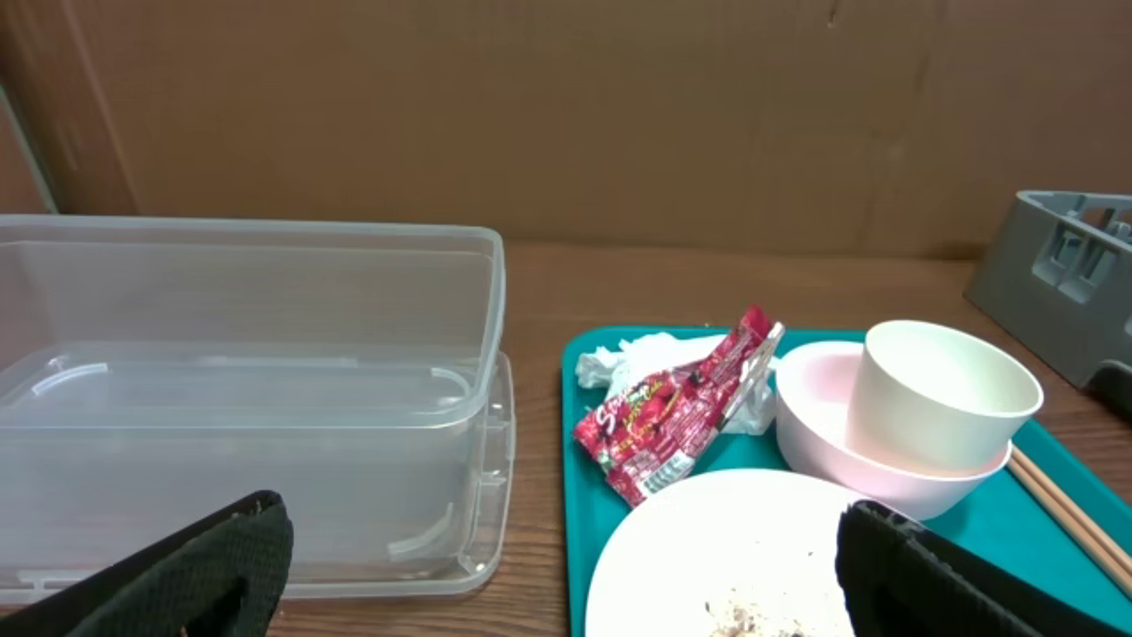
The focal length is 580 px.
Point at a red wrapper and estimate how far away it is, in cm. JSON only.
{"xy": [650, 430], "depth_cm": 31.7}
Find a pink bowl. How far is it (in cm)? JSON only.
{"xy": [816, 374], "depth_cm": 36.1}
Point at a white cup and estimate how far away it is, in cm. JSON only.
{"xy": [952, 425], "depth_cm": 25.8}
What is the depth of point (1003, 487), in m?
0.331
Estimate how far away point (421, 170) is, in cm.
58.4
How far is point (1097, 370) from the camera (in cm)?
41.7
